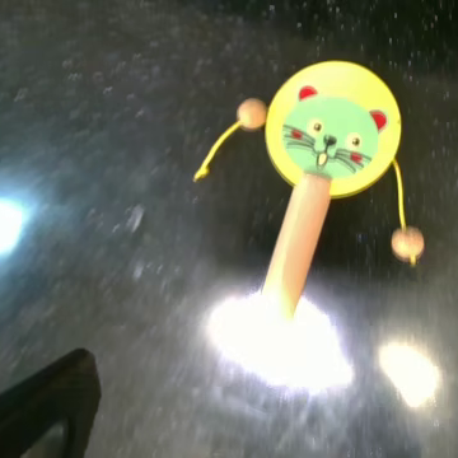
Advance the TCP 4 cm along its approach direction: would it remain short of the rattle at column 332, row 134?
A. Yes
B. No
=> A. Yes
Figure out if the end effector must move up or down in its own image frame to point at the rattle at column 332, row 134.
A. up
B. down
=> A. up
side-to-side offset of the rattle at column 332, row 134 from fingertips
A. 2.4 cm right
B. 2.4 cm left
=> A. 2.4 cm right
